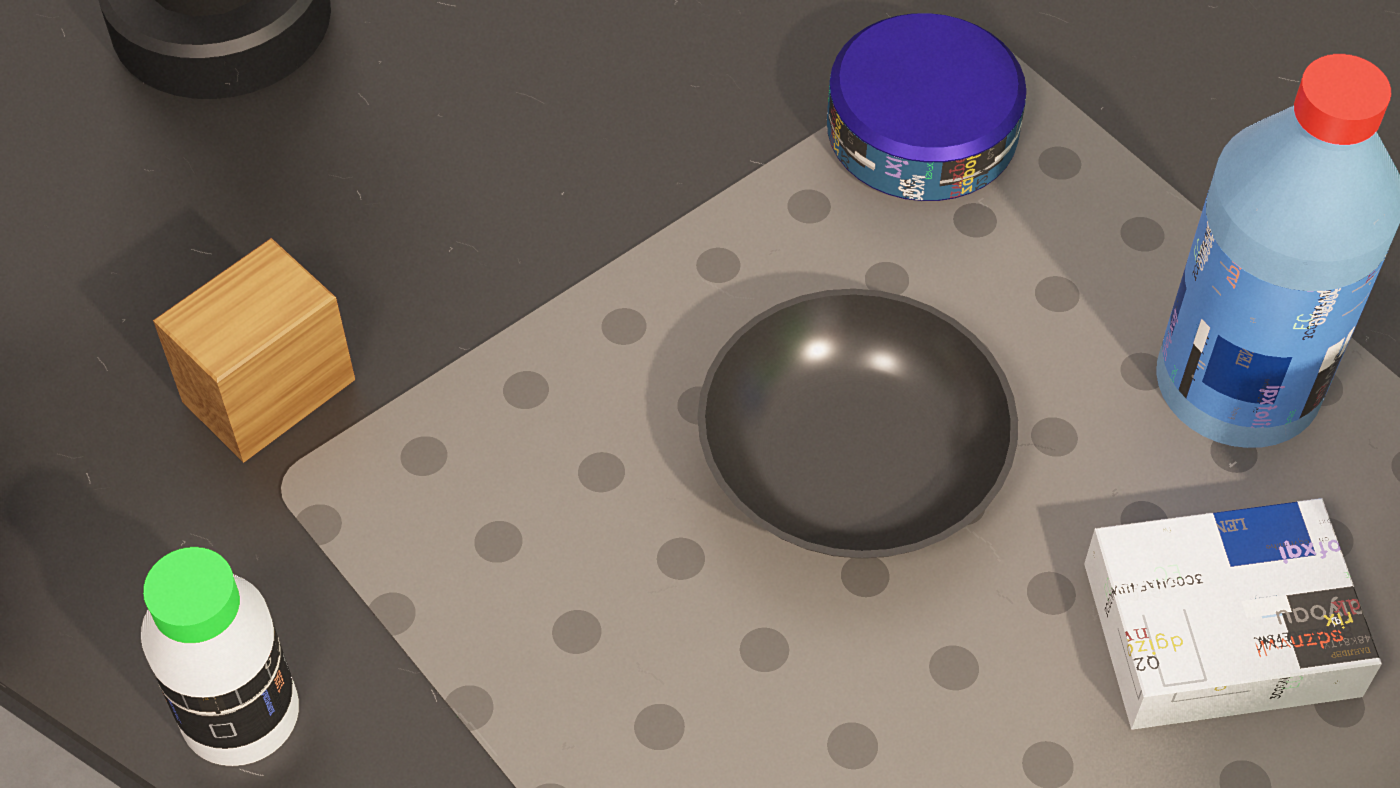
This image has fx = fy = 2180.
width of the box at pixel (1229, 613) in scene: 9 centimetres
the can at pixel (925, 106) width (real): 8 centimetres
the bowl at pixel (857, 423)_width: 12 centimetres
